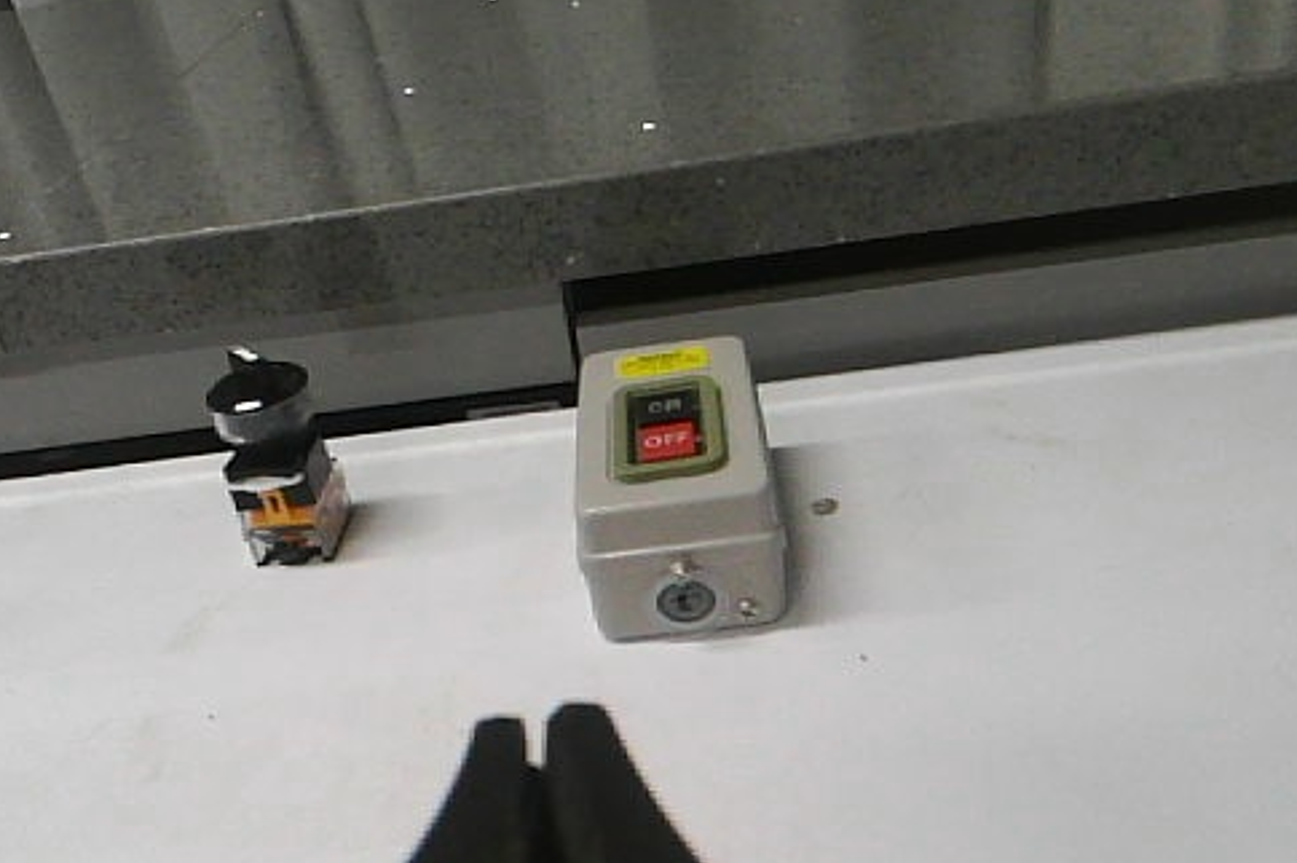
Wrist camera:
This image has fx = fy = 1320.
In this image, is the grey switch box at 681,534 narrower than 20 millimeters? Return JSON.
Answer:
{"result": false}
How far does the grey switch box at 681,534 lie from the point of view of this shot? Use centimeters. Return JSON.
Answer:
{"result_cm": 37.1}
